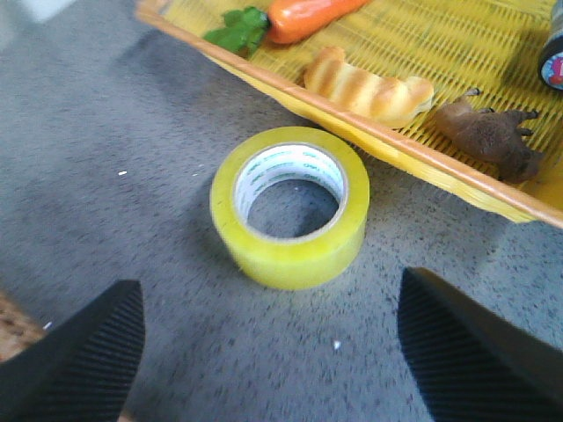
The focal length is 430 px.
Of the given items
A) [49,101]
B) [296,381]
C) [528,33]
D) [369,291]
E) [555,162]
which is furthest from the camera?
[49,101]

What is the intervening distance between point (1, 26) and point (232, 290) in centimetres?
39.5

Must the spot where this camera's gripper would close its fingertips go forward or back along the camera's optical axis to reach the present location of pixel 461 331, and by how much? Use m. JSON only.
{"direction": "back", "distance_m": 0.032}

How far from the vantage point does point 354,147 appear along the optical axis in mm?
356

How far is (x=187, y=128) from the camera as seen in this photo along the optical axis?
389mm

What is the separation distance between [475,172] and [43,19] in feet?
1.565

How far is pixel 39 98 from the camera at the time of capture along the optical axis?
1.403ft

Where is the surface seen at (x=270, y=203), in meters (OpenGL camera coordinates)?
(-0.009, -0.008, -0.344)

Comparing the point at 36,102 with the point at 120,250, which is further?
the point at 36,102

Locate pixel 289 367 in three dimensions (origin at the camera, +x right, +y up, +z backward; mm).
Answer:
(5, -112, -281)

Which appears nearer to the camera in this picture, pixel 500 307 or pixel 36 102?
pixel 500 307

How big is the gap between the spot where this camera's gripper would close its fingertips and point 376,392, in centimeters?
18.7

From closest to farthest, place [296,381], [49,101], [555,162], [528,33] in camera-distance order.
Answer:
1. [296,381]
2. [555,162]
3. [528,33]
4. [49,101]

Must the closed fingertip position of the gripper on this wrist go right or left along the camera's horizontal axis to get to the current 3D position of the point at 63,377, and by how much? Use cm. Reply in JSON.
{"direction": "left", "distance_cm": 3.5}

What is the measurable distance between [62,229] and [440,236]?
292 millimetres

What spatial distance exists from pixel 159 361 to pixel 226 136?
7.41 inches

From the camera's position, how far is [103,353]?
0.087m

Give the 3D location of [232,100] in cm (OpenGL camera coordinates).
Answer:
(-4.5, 8.6, -40.0)

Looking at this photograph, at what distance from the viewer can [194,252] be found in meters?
0.329

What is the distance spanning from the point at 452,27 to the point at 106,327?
416 mm

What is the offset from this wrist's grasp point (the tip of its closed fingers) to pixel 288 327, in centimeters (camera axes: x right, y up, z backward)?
(0.6, -5.8, -17.8)

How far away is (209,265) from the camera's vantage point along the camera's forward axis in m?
0.322

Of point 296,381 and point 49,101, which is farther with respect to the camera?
point 49,101

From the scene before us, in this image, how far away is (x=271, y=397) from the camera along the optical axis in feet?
0.896

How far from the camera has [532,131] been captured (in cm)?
34.4

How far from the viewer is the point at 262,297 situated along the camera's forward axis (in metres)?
0.306

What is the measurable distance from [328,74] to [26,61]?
32.4 cm
